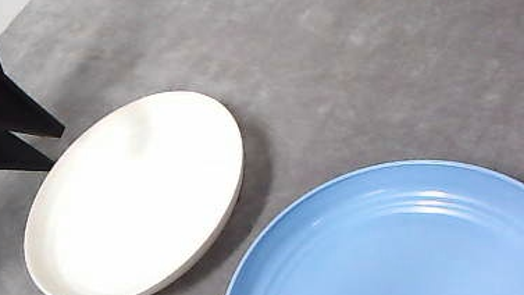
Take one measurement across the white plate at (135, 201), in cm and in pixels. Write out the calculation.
Real span ≈ 19.3 cm
Edge pixels: (44, 292), (226, 110)
Span in pixels = √((226 − 44)² + (292 − 110)²) = 257 px
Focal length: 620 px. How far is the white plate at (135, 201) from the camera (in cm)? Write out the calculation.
Depth = focal length × real span ÷ span in pixels = 620 × 19.3 ÷ 257 = 46.6 cm
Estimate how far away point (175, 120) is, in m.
0.52
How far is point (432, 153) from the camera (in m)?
0.40
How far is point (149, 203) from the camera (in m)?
0.49
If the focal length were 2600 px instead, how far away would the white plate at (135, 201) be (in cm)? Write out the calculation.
Depth = focal length × real span ÷ span in pixels = 2600 × 19.3 ÷ 257 = 195.3 cm
